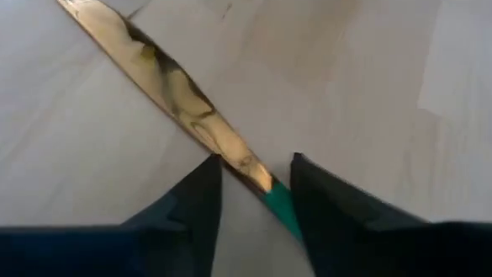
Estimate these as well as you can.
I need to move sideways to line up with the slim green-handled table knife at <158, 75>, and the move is 3.7 cm to the left.
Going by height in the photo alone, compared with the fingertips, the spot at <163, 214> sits lower.
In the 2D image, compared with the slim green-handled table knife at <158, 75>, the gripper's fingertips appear lower.
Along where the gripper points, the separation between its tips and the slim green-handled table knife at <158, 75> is 1.0 cm.
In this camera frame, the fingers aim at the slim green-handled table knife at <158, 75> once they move up.
